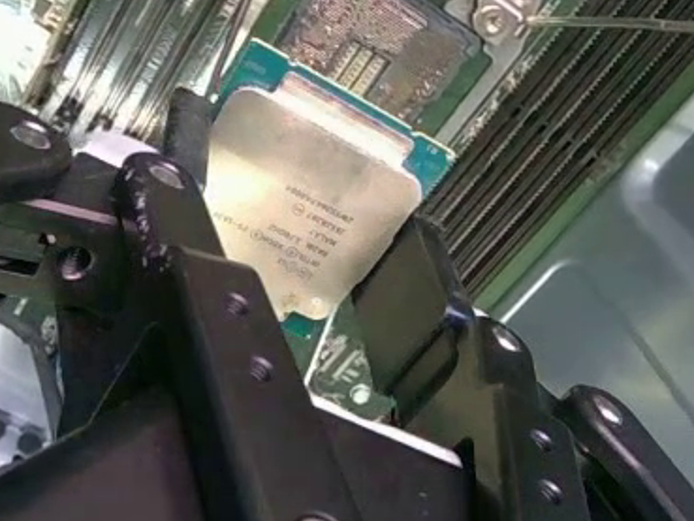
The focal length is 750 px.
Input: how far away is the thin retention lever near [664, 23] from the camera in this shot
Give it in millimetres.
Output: 222 mm.
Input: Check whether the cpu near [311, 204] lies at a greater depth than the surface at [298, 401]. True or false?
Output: true
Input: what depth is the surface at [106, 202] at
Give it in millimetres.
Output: Estimated at 104 mm.
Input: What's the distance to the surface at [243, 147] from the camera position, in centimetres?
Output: I'd estimate 13.6 cm.
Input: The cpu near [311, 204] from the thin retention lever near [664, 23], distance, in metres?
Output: 0.138 m
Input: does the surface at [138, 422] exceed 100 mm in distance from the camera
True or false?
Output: false
